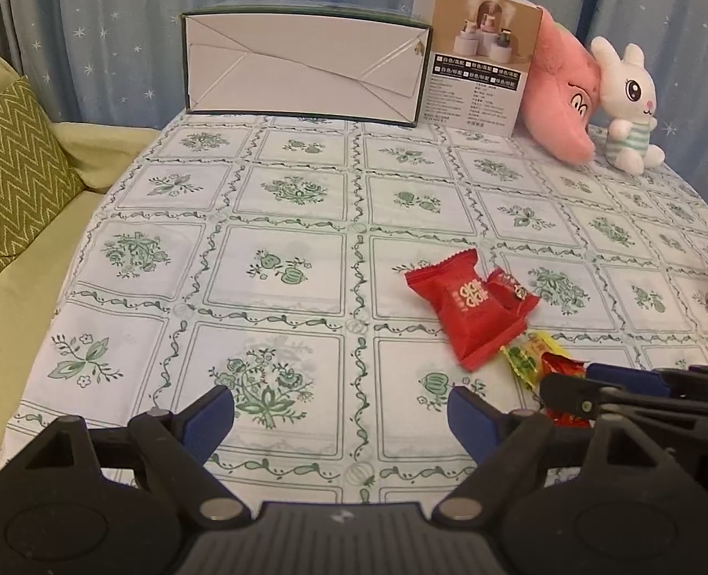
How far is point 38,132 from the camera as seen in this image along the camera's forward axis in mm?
720

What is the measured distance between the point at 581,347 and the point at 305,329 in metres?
0.18

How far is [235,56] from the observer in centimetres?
38.3

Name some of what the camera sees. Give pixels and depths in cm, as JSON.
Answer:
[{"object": "large red packet", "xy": [468, 309], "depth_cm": 22.3}, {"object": "small red candy", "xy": [512, 289], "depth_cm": 24.5}, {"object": "yellow-green candy", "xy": [527, 362], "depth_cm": 21.3}]

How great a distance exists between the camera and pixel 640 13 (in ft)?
1.51

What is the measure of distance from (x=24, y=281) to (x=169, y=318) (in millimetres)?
714

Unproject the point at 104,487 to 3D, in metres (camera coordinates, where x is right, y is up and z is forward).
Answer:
(-0.045, -0.036, 0.057)

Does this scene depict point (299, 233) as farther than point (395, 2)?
No

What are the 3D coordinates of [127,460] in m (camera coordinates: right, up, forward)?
(-0.055, -0.042, 0.083)

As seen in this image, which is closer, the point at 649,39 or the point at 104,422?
the point at 104,422

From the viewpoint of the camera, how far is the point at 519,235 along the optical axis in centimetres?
31.5

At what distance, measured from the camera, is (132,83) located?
83.1 centimetres

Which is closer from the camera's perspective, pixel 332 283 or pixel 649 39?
pixel 332 283

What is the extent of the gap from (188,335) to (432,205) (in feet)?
0.71

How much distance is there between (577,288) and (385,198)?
16.9 centimetres

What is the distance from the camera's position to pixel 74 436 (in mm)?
73

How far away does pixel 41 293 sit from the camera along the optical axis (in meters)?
0.63

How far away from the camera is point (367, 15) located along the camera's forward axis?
1.219 feet
